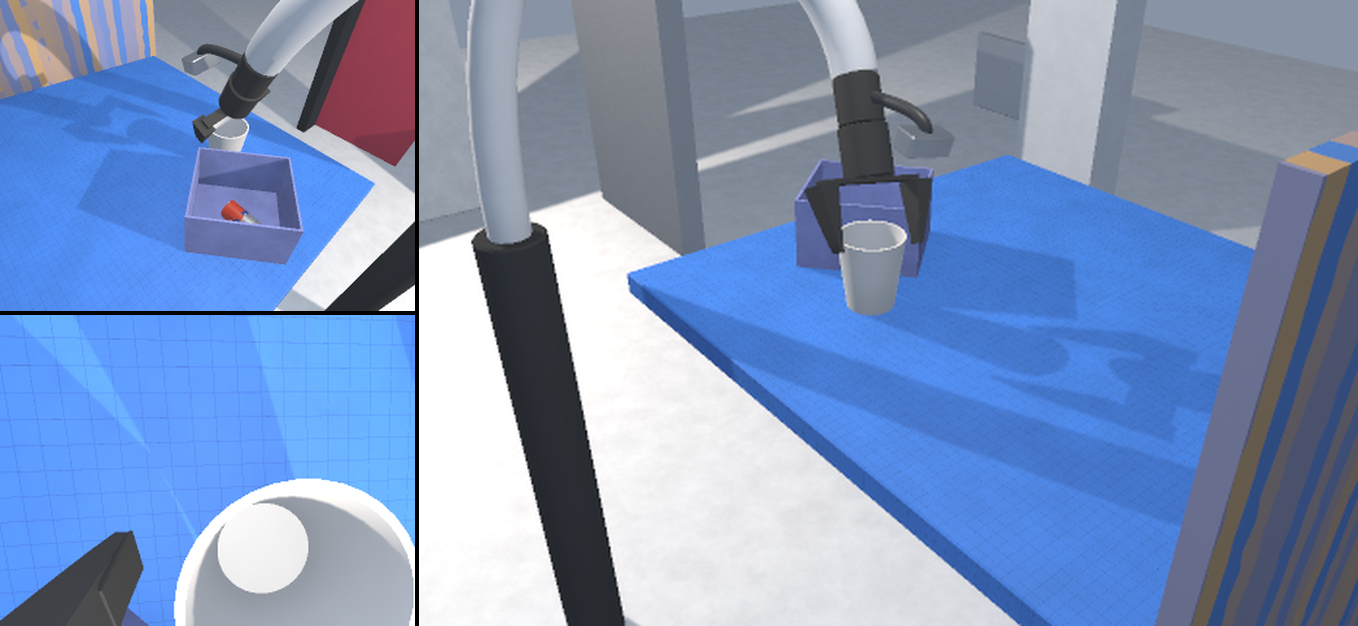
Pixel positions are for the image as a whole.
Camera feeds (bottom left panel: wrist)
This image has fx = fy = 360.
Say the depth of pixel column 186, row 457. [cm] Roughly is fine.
roughly 19 centimetres
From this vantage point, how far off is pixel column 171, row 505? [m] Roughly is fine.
roughly 0.19 metres
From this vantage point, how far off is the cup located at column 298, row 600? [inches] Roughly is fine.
roughly 7 inches
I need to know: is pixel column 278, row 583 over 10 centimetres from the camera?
yes
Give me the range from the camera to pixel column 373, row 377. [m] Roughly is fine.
roughly 0.19 metres
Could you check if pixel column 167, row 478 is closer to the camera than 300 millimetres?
yes
